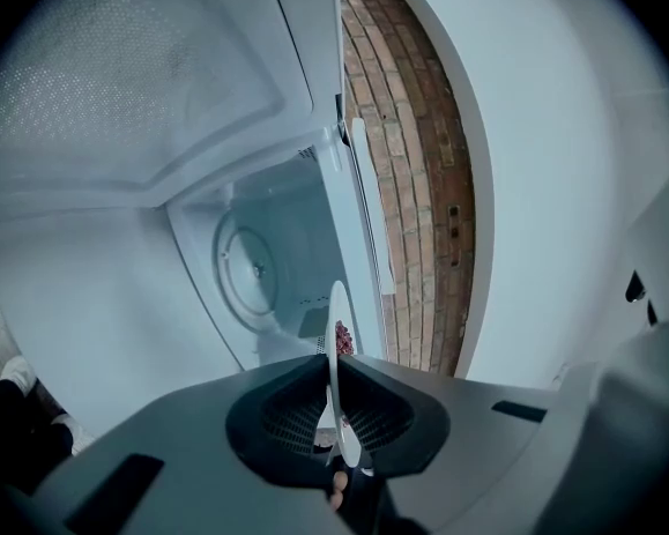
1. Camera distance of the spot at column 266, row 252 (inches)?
I'd estimate 15.4 inches.
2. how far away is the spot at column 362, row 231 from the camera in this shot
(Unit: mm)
172 millimetres, roughly.
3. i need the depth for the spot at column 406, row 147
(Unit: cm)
It's roughly 47.2 centimetres from the lens.
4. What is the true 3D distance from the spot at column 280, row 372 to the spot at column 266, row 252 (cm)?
My estimate is 35.5 centimetres.
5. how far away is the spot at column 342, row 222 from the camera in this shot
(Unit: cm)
Close to 17.0 centimetres.
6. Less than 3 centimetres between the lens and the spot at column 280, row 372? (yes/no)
No.
